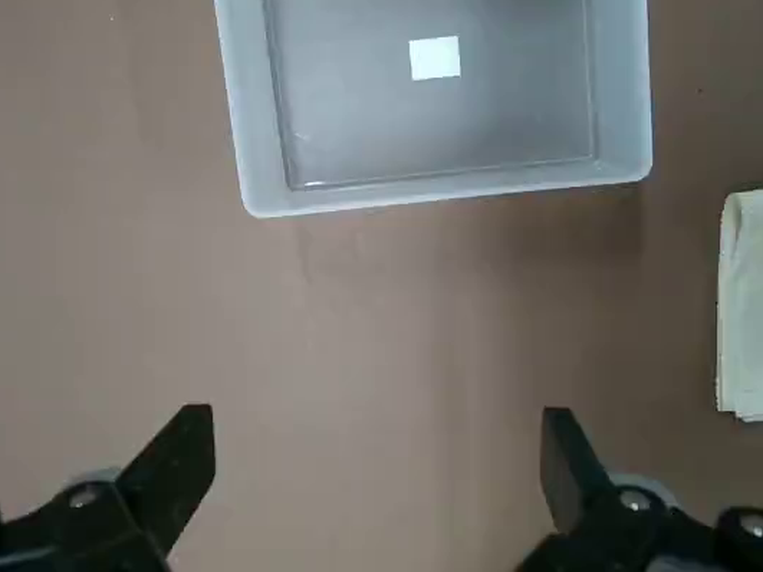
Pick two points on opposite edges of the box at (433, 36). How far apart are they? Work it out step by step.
Real size ~ 32.4 cm
Edge pixels: (222, 57), (646, 15)
Size in pixels = sqrt((646 - 222)**2 + (57 - 15)**2) = 426 px
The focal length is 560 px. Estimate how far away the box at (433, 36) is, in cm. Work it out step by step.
Depth = focal length * real size / size in pixels = 560 * 32.4 / 426 = 42.6 cm
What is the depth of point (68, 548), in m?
0.081
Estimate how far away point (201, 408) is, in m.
0.139
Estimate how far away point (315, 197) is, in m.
0.503
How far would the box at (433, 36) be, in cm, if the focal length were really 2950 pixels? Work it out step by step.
Depth = focal length * real size / size in pixels = 2950 * 32.4 / 426 = 224.4 cm
